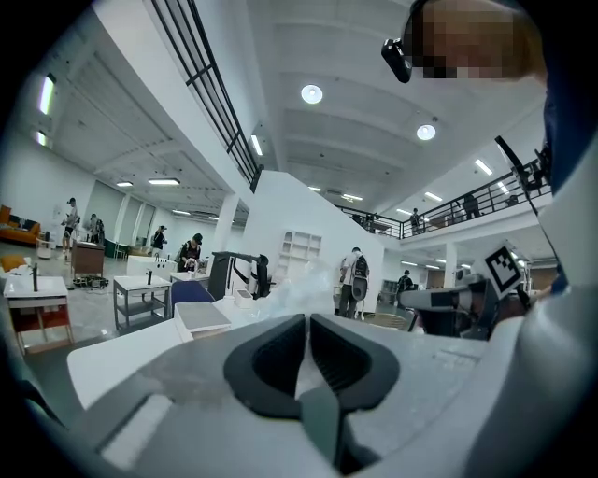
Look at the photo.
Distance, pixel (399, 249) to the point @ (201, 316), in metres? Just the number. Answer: 6.71
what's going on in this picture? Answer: it's a fisheye view past a gripper's dark jaws into a big white hall with a railed upper level, where several people are standing around or working near tables.
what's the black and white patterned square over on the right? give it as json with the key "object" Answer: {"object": "fiducial marker"}
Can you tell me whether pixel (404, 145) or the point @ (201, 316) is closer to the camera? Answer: point @ (201, 316)
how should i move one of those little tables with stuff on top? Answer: clear the things off the top first, then hold it by the frame and keep it level as you move it.
